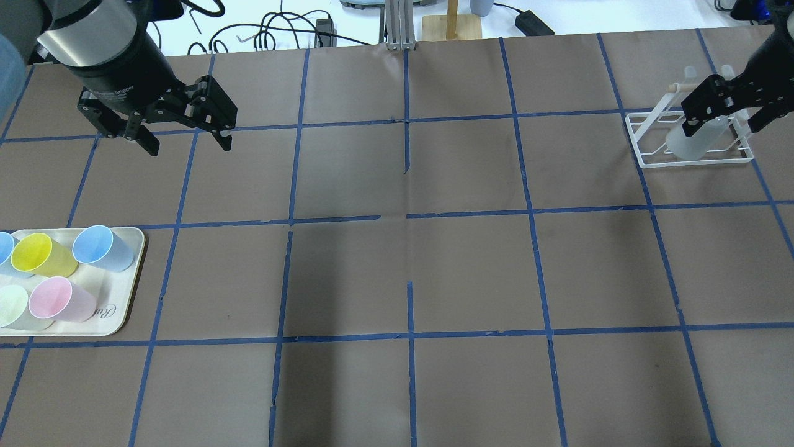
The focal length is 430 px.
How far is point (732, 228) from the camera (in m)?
0.835
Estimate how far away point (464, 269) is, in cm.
83.1
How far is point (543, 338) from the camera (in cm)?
77.3
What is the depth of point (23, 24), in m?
0.266
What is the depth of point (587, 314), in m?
0.782
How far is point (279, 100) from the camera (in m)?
1.032
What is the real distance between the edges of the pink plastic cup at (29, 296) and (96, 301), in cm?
9.9
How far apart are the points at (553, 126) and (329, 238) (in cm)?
54.3
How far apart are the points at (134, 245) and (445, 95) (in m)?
0.741
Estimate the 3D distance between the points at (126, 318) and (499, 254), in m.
0.721
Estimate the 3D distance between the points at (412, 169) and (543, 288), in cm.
36.0
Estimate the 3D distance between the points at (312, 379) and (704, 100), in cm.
71.7
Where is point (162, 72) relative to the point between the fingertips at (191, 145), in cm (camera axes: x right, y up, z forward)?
3.1, 4.8, -12.2
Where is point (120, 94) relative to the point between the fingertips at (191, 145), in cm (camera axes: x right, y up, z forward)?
0.2, 2.2, -14.1
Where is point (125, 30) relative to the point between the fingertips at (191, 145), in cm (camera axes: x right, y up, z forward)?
2.7, 6.6, -17.3
